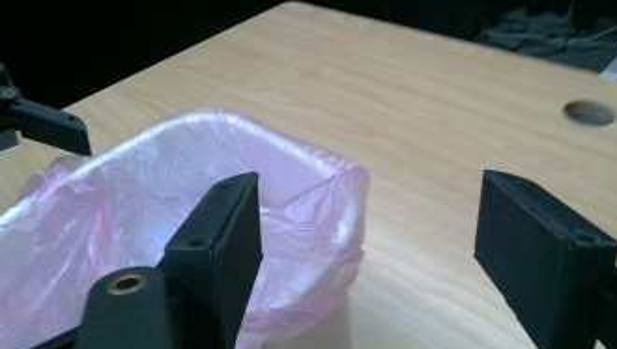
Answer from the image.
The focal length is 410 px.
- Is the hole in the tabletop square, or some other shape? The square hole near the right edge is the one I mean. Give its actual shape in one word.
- Round
- Pixel (430, 15) or pixel (165, 336), farther from camera?
- Pixel (430, 15) is further away.
- From where this photo was taken, how far away is pixel (438, 41) (centimeters)? A rough figure will do.
- 57 centimeters.
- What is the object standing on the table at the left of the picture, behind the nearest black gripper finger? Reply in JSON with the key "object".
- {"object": "lined bin"}
- Say which is nearer to the lens: the bin at (156, 232) or pixel (365, 8).
- The bin at (156, 232), by the look of it.
- For this image, determine the depth of pixel (483, 90). (Unit: centimeters) A rough figure will do.
- Roughly 47 centimeters.
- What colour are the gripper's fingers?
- Black
